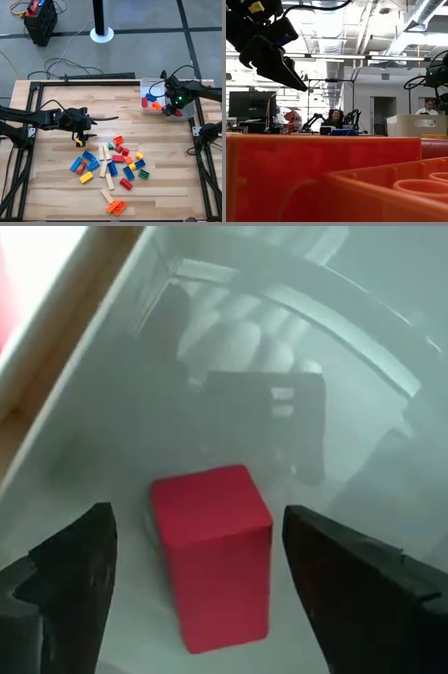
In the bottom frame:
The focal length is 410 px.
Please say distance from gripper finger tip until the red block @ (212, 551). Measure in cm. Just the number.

0.9

